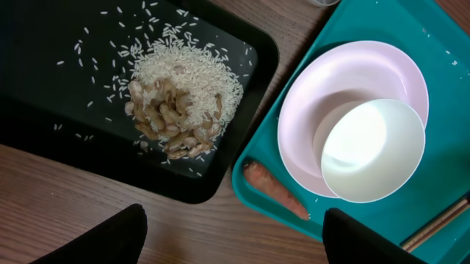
The side of the image the black tray at pixel [48, 91] must move toward to reach the small bowl at pixel [374, 144] is the right.
If the black tray at pixel [48, 91] were picked up and set down at the pale plate at pixel [364, 72], it would have traveled across the image to the right.
The way the black tray at pixel [48, 91] must go, vertically in the frame, to land at the small bowl at pixel [374, 144] is down.
Gripper direction (vertical, image) to get away from the pale plate at pixel [364, 72]: down.
